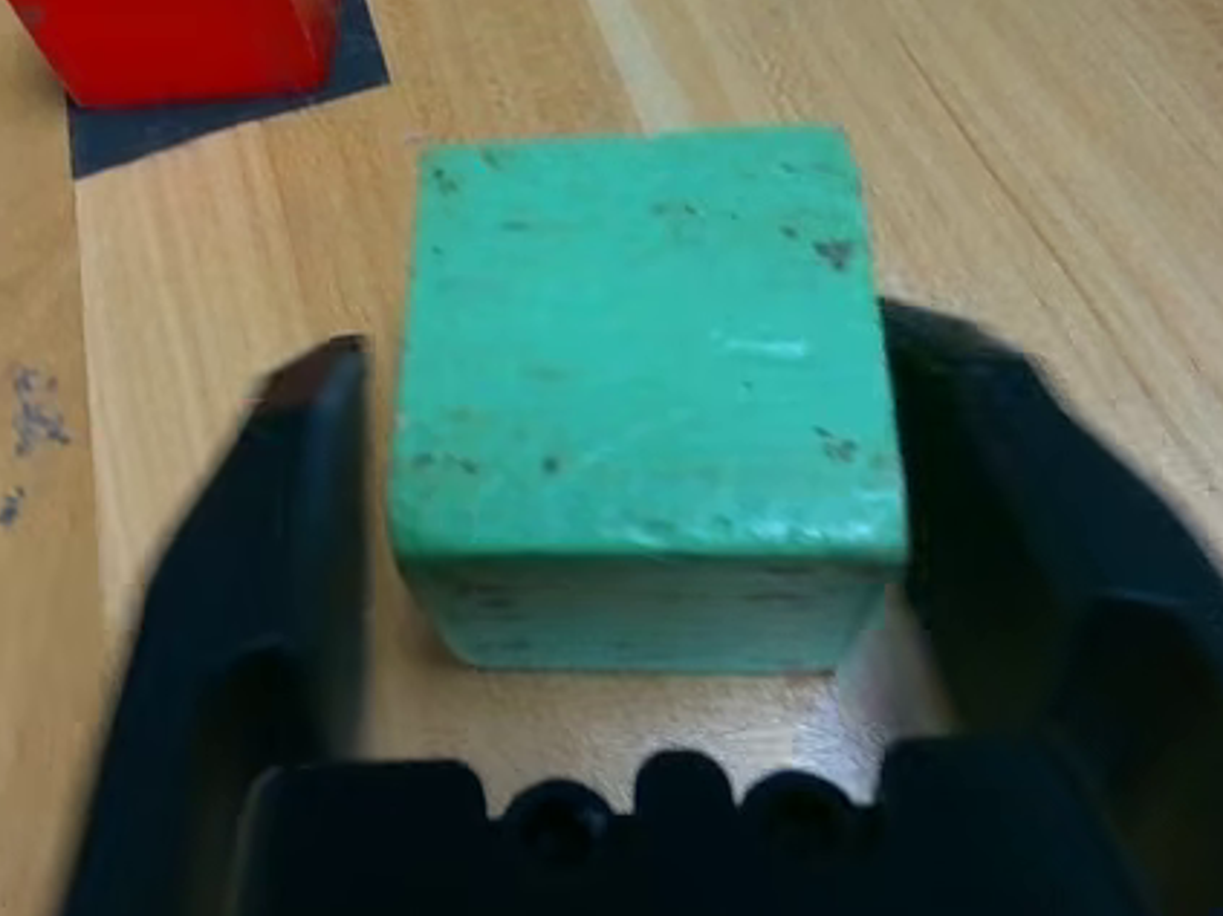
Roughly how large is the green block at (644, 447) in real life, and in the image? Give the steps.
Physical size ≈ 5.2 cm
Opposite edges: (634, 139), (652, 667)
Size in the image = √((652 - 634)² + (667 - 139)²) = 528 px
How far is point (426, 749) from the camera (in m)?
0.120
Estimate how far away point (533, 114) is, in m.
0.162
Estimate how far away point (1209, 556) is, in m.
0.080
